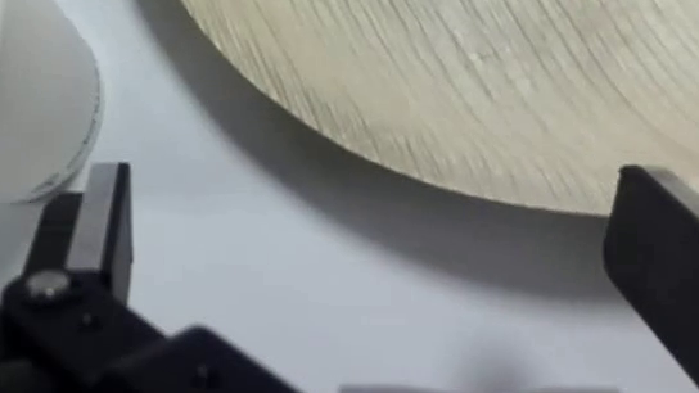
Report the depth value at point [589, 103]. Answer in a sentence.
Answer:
The camera is 0.21 m from point [589, 103].
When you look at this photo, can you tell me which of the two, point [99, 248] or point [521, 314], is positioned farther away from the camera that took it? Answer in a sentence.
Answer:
Point [521, 314] is more distant.
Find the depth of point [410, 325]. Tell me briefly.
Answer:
0.22 m from the camera.
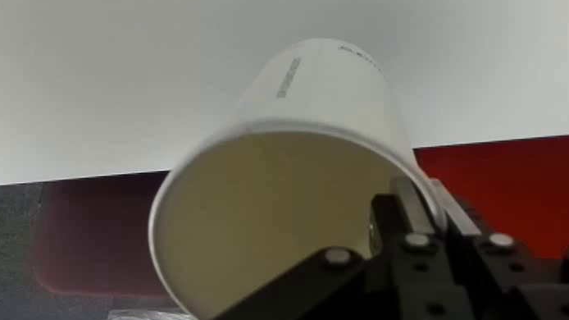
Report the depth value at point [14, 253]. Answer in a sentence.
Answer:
The camera is 2.28 m from point [14, 253].
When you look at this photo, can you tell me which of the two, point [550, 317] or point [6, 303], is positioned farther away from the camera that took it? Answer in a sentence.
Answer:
Point [6, 303] is more distant.
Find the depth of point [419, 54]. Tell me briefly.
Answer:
0.35 m from the camera.
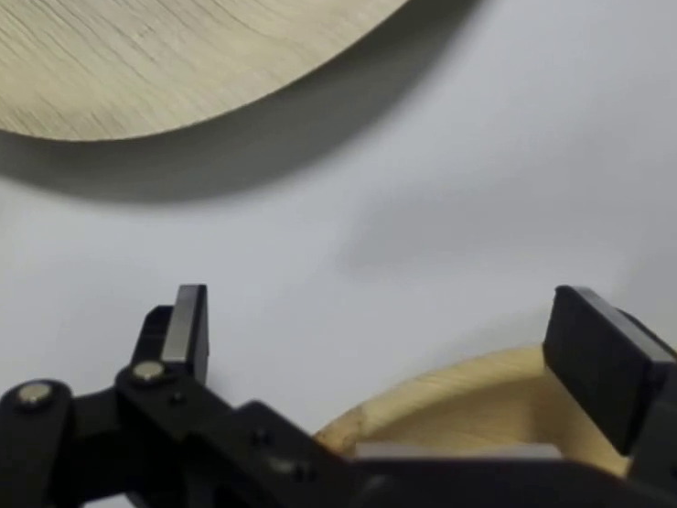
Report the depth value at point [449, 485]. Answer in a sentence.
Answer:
The camera is 0.09 m from point [449, 485].
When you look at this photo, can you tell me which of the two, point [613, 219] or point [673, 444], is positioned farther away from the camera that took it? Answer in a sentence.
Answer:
Point [613, 219] is more distant.
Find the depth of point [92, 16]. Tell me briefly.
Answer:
0.18 m from the camera.
